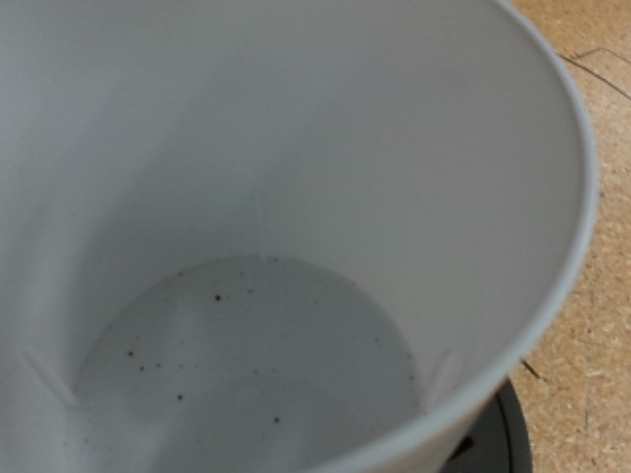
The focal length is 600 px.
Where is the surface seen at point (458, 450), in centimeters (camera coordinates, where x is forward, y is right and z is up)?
(13.7, 3.0, -4.8)

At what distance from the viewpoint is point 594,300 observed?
20.3 centimetres

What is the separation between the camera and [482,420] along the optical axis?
0.463 ft

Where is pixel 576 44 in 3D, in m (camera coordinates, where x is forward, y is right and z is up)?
(0.311, 0.128, 0.098)

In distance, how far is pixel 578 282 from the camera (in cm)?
20.8

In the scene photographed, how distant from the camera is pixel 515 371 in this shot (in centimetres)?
18.4

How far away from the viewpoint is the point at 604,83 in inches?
11.34

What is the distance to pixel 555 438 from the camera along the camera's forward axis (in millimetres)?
170

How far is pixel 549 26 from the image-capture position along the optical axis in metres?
0.321

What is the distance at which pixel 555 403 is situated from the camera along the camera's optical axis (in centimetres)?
17.7

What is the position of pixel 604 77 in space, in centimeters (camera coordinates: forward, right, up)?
(29.1, 13.4, 7.6)

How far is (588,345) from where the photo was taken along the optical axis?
191mm
